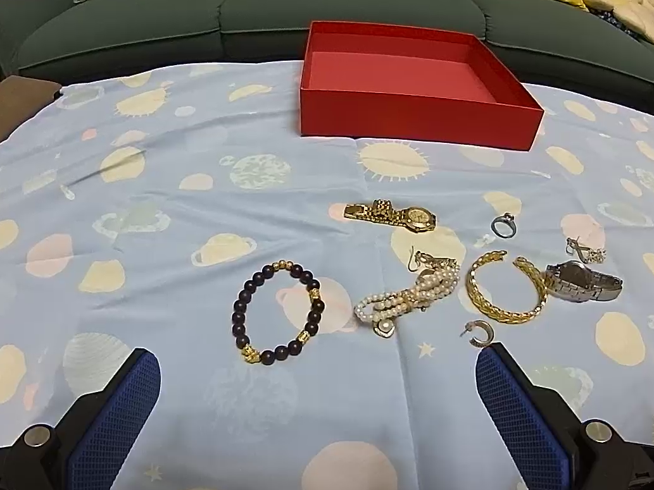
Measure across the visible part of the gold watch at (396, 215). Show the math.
Actual span ≈ 6.9 cm
Opposite edges: (347, 205), (436, 224)
Span in pixels = sqrt((436 - 347)^2 + (224 - 205)^2) = 91 px
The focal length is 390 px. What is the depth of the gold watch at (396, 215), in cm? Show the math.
Depth = focal length * actual span / span in pixels = 390 * 6.9 / 91 = 29.6 cm
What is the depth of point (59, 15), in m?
0.92
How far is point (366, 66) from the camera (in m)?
0.48
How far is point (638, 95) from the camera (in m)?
0.90
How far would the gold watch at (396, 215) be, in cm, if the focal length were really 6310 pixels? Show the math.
Depth = focal length * actual span / span in pixels = 6310 * 6.9 / 91 = 478.5 cm
